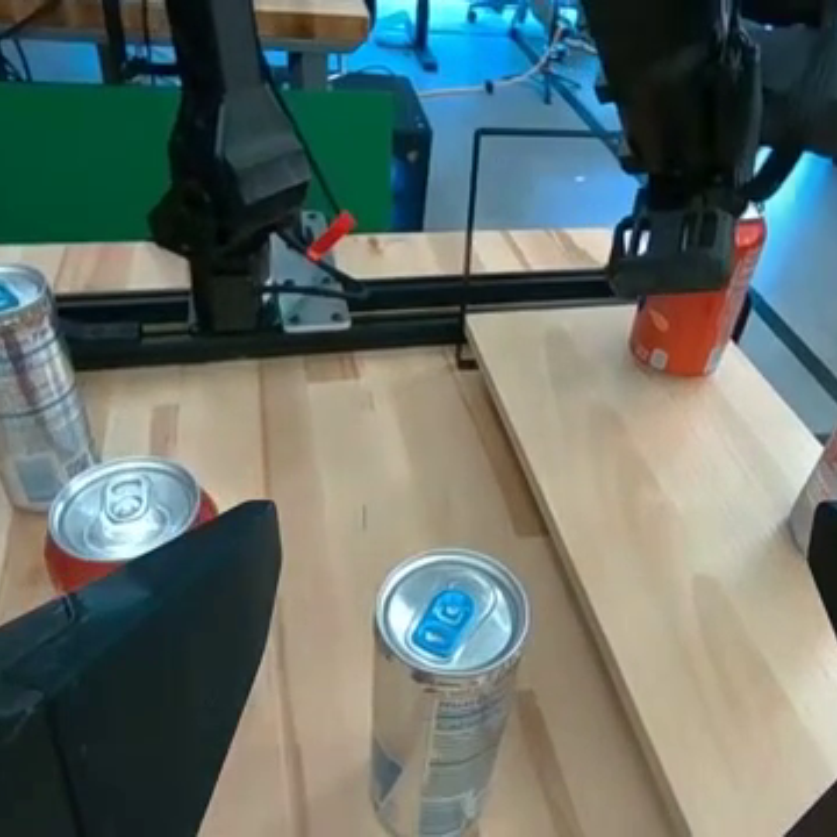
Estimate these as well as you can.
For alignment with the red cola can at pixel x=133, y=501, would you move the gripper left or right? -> left
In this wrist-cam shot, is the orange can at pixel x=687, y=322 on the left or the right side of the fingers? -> right
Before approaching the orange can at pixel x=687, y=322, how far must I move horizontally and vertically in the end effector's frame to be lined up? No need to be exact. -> 5in right, then 3in down
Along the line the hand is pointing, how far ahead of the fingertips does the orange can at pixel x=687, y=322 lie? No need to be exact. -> approx. 16in
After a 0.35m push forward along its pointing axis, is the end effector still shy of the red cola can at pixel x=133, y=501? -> no
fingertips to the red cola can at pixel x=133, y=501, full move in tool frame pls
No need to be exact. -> 6in left, then 3in down, then 7in forward
